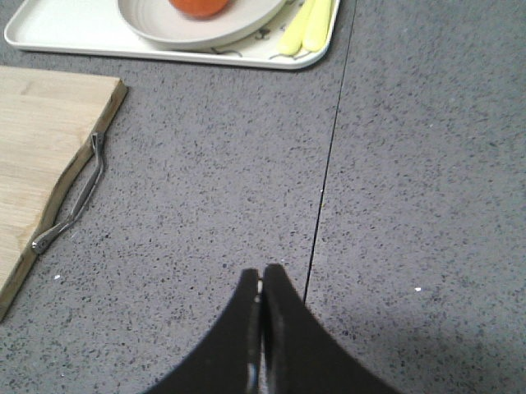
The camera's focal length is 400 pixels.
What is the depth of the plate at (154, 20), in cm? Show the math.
Physical size ≈ 14.3 cm
Edge pixels: (128, 25), (263, 25)
Size in the image = 263 - 128 = 135 px
Distance from the camera = focal length × physical size / size in the image = 400 × 14.3 / 135 = 42.4 cm
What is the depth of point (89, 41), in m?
0.460
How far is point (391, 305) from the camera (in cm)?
27.3
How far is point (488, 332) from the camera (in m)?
0.257
